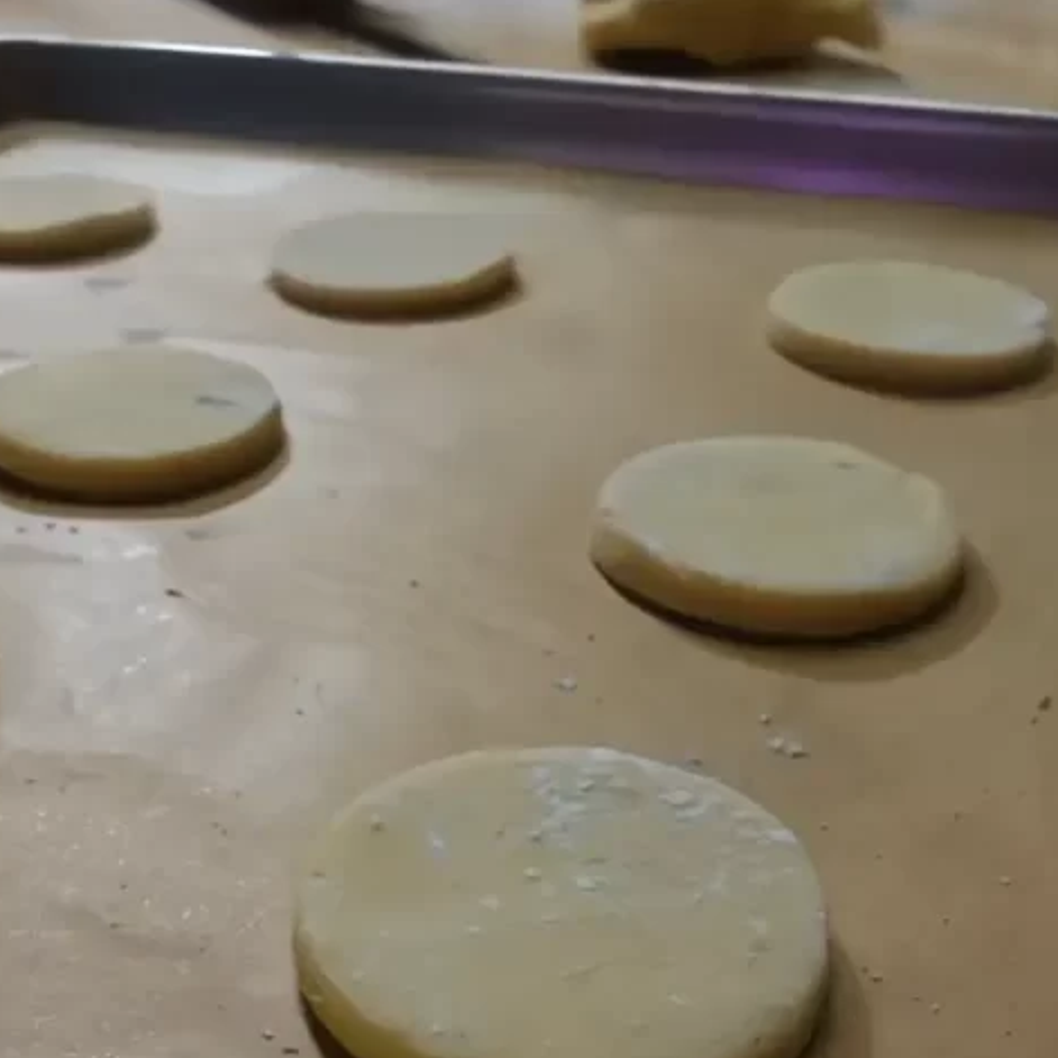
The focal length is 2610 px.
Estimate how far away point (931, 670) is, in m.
0.38
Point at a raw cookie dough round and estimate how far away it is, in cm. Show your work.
Location: (564, 940)
Edges: (297, 913), (827, 967)
Size in the image = √((827 − 297)² + (967 − 913)²) = 533 px
True size ≈ 6.4 cm
Distance from the camera = focal length × true size / size in the image = 2610 × 6.4 / 533 = 31.3 cm
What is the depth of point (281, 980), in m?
0.32
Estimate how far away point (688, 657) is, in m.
0.39
